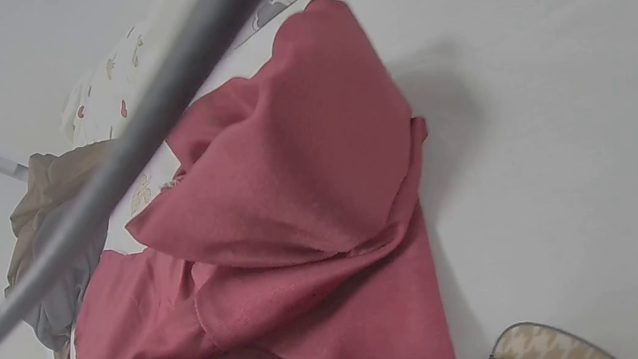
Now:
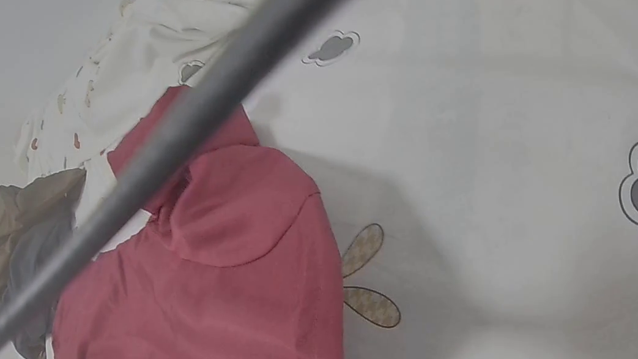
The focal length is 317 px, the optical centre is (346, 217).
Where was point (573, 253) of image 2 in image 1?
out of view
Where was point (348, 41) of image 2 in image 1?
out of view
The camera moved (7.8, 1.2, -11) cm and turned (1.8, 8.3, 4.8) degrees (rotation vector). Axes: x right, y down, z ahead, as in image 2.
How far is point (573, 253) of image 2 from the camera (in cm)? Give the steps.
Match in image 1: out of view, so can't triangulate
Depth ≈ 11.9 cm
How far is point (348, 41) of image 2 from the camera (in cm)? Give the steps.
Match in image 1: out of view, so can't triangulate
Depth ≈ 22.5 cm
